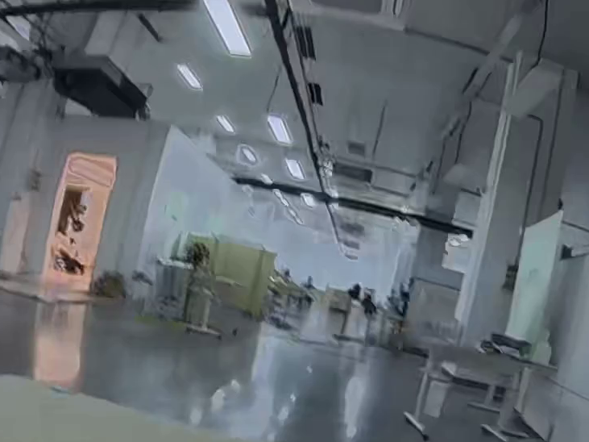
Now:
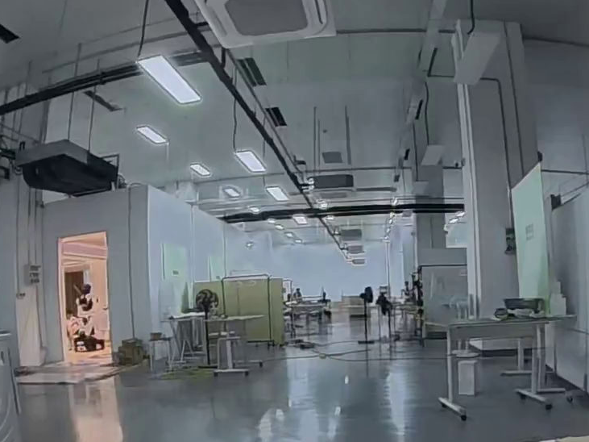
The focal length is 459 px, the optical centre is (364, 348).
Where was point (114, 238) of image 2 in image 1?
[123, 167]
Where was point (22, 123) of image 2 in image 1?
[67, 27]
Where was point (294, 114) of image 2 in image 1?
[333, 96]
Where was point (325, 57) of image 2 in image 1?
[382, 50]
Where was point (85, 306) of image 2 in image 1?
[75, 227]
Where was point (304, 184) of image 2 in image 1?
[322, 166]
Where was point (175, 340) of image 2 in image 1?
[156, 285]
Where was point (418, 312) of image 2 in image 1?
[398, 322]
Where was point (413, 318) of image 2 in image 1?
[392, 327]
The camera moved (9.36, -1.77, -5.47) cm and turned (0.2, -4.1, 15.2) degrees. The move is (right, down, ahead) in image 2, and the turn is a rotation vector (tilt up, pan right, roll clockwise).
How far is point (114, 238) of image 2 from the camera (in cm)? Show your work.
Match in image 1: (123, 167)
Lens distortion: too large to triangulate
Depth by eye ≈ 693.8 cm
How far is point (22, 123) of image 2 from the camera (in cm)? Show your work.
Match in image 1: (67, 27)
Lens distortion: too large to triangulate
Depth by eye ≈ 594.4 cm
